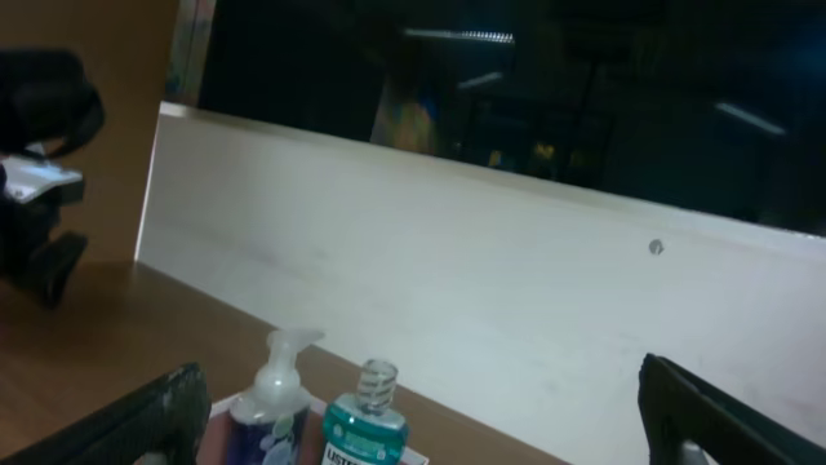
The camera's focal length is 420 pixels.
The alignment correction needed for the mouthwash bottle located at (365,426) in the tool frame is 1.5 in to the left and 8.9 in down.
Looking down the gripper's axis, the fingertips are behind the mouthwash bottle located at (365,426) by 7.1 in.
